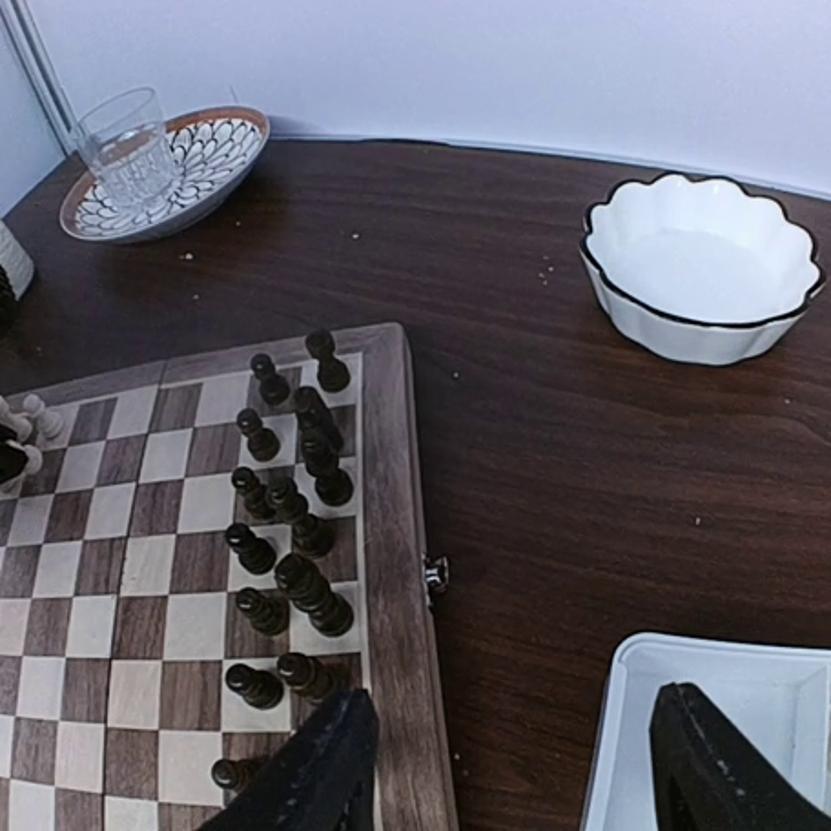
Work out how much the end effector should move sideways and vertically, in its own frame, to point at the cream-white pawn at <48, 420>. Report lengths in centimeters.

You'd move 26.6 centimetres left and 4.6 centimetres down.

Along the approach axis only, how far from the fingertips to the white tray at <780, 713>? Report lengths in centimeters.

7.7 centimetres.

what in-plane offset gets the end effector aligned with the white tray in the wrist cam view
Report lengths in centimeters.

It needs 11.0 centimetres right and 11.7 centimetres down.

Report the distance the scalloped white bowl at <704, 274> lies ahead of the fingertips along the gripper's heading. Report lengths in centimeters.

30.2 centimetres ahead.

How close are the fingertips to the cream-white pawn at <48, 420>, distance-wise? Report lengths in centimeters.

33.3 centimetres.

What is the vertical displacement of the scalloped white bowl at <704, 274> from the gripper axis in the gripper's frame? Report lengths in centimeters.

It's 0.5 centimetres up.

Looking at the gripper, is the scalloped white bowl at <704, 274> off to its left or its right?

Confirmed: right.

